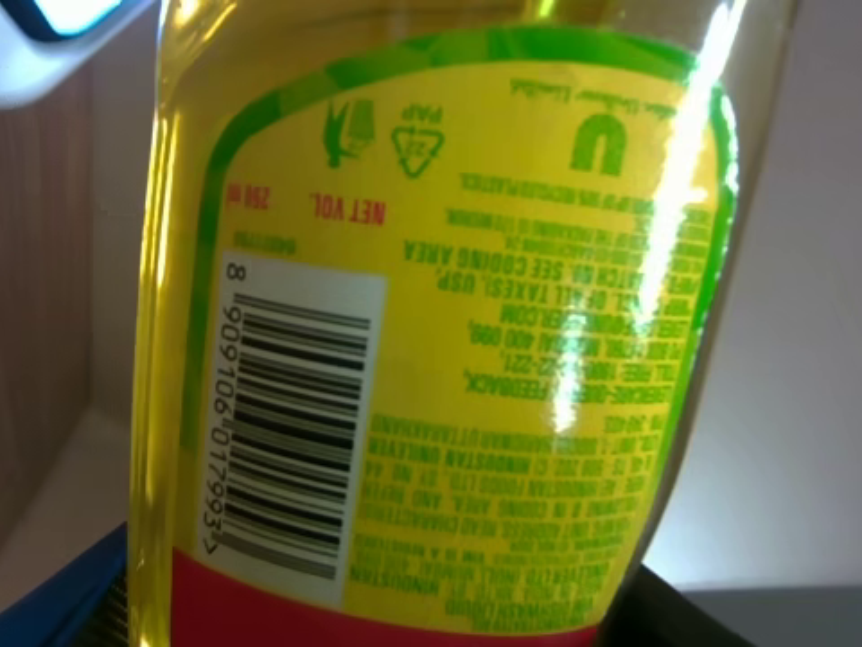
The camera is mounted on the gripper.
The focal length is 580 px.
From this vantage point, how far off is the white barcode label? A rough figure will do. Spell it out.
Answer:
two inches
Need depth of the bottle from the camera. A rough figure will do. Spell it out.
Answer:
two inches
